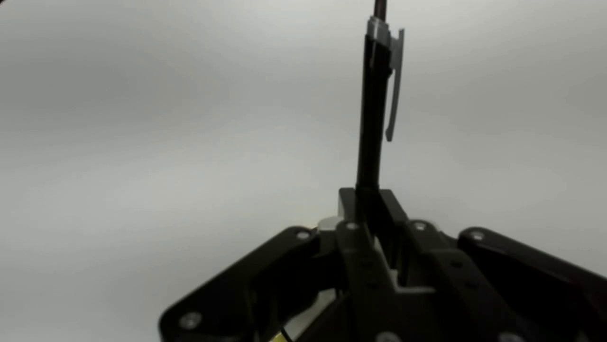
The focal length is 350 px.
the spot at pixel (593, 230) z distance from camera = 33.6 cm.
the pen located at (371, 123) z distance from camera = 15.2 cm.
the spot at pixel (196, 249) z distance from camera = 32.0 cm.
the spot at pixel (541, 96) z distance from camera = 34.8 cm.
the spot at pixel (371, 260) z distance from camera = 10.0 cm.
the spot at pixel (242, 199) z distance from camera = 32.6 cm.
